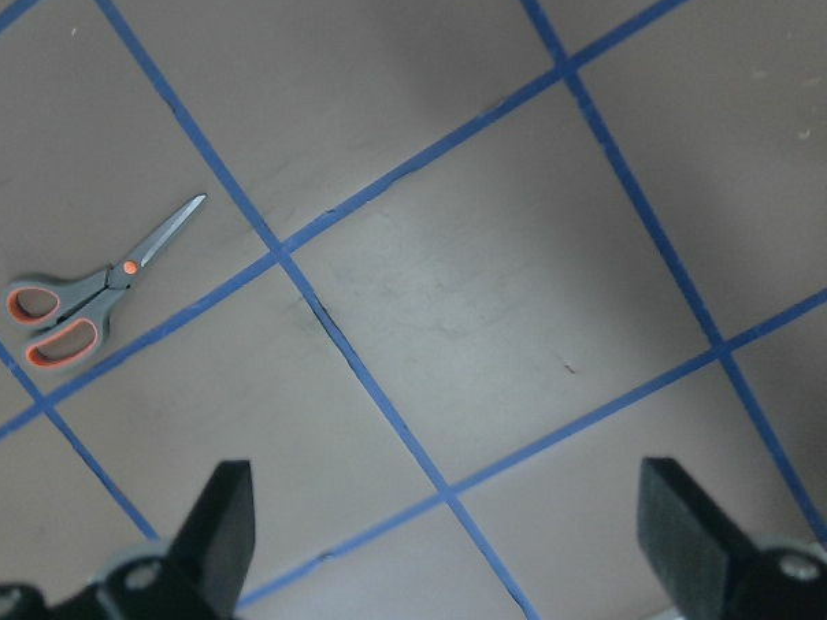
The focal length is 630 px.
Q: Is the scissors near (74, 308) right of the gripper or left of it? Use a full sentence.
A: Relative to the gripper, the scissors near (74, 308) is on the left.
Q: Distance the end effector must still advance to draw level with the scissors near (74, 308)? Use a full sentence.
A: Only counting the approach direction, the scissors near (74, 308) is forward of the fingertip plane by 0.323 meters.
